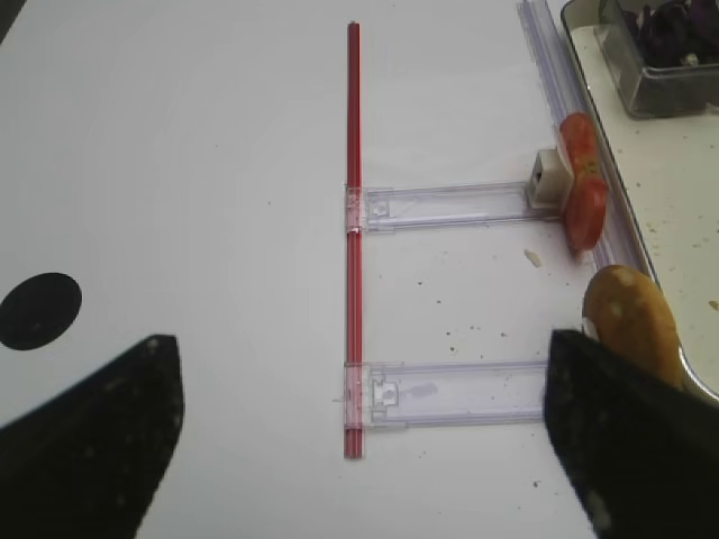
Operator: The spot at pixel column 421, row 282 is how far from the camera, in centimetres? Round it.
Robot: 37 cm
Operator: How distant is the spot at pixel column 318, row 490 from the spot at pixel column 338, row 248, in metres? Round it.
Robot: 0.16 m
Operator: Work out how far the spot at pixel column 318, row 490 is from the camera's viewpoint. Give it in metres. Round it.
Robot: 0.31 m
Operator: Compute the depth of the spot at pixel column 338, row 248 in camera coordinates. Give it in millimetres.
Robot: 393 mm
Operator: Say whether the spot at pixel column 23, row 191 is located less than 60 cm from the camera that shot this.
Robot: yes
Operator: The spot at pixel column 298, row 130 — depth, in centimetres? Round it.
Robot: 46 cm
